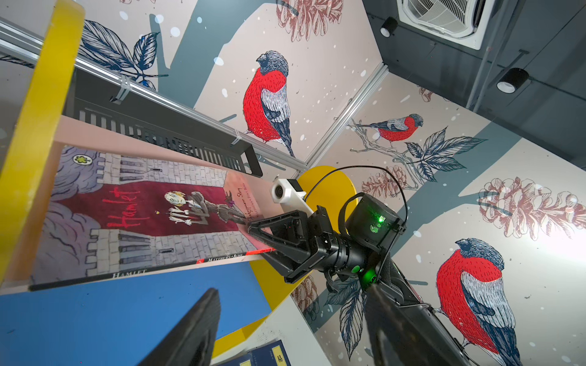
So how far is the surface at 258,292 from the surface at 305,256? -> 41.5 centimeters
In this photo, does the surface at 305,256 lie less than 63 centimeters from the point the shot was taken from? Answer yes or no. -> yes
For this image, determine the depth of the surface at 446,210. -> 67.2 centimeters
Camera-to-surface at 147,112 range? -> 42.7 centimeters
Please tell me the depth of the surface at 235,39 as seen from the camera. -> 49.3 centimeters
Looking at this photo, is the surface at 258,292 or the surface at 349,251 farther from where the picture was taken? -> the surface at 258,292
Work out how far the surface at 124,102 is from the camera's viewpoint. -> 39.2 centimeters
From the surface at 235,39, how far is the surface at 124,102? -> 27.3 centimeters
